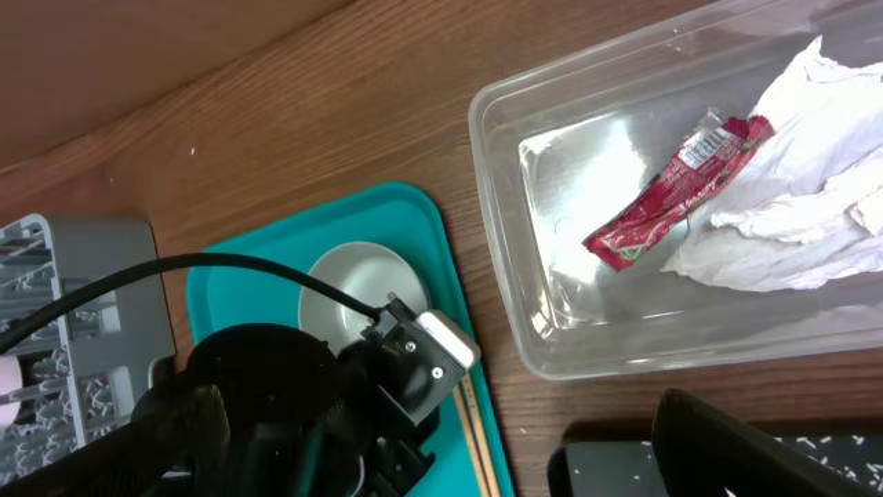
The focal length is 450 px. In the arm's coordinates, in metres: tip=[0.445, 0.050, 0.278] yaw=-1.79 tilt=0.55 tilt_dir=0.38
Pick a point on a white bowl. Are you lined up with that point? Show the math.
White bowl: pixel (360, 267)
Spot straight below the gripper: (554, 295)
Offset right in the picture ≈ -0.171 m
Offset up in the picture ≈ 0.022 m
Picture right, in the arm's axes = (cos(yaw), sin(yaw)) = (cos(-1.79), sin(-1.79)) = (-0.217, -0.976)
Picture up, in the arm's axes = (-sin(yaw), cos(yaw)) = (0.976, -0.217)
Move = offset right × picture right + offset up × picture up = -0.171 × (-0.217, -0.976) + 0.022 × (0.976, -0.217) = (0.059, 0.162) m
New position = tip + move = (0.445, 0.050) + (0.059, 0.162) = (0.504, 0.212) m
Distance to move = √(0.059² + 0.162²) = 0.172 m
Lined up (within 0.02 m)? 0.172 ≥ 0.02, so no
